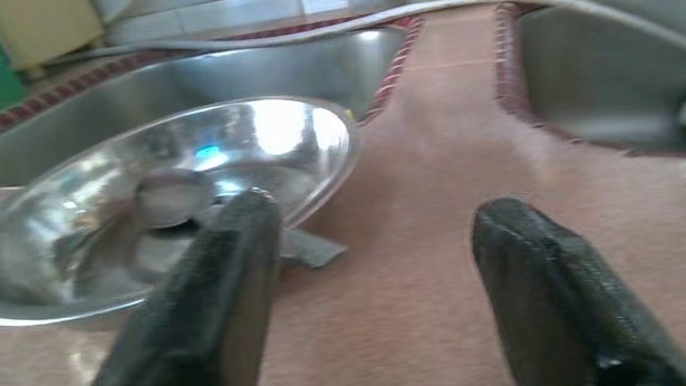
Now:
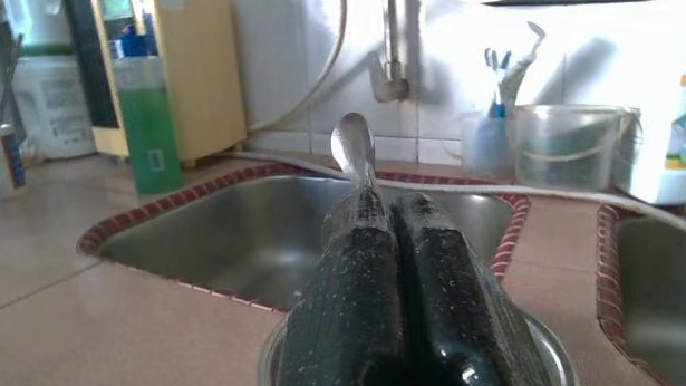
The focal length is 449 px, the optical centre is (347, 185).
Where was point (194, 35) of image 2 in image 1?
out of view
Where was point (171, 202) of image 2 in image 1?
[13, 117]
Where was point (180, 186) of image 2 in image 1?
[21, 99]
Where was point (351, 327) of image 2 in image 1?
on the gripper
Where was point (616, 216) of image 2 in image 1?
[514, 12]
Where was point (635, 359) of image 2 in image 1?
[538, 123]
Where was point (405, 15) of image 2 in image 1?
out of view
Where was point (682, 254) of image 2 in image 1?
[586, 41]
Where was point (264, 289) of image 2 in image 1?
hidden
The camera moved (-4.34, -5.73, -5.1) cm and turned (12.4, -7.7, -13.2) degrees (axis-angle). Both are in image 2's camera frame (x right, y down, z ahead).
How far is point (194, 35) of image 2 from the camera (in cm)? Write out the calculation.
Match in image 1: out of view, so can't triangulate
Depth by eye: about 65.5 cm
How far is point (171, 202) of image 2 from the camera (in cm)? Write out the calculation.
Match in image 1: (13, 117)
Lens distortion: small
Without the rotation = (13, 117) rotated by (-12.4, 7.7, 13.2) degrees = (116, 155)
Disparity in x = 116 - 171 = -55 px
Pixels from centre = 116 - 347 = -231 px
Depth = (focal length * move right - pixels from centre * move ahead) / disparity = (449 * (-4.34) - (-231) * (-5.1)) / (-55) = (-1948.66 - 1178.1) / (-55) = -3126.76 / (-55) = 56.9 cm
